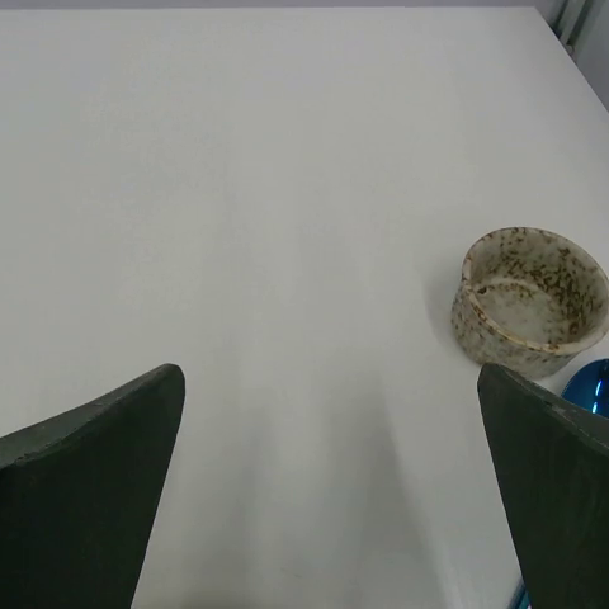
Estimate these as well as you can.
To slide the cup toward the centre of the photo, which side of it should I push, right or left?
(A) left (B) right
(B)
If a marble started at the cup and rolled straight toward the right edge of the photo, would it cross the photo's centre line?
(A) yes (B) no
(B)
